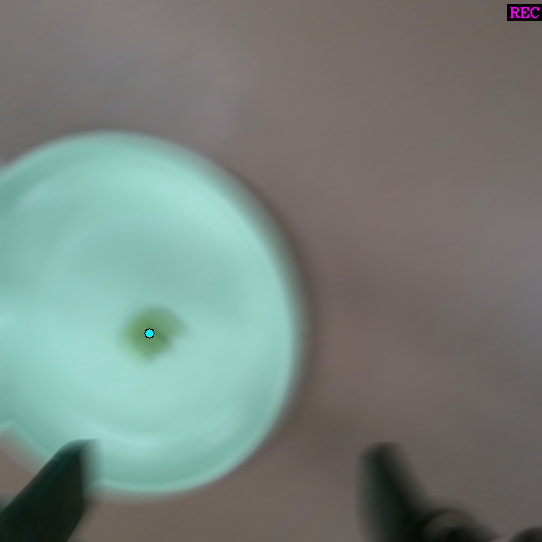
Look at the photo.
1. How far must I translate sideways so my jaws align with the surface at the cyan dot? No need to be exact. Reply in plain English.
Something like 2 inches to the left.
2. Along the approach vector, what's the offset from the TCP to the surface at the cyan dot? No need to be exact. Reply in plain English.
4 inches more.
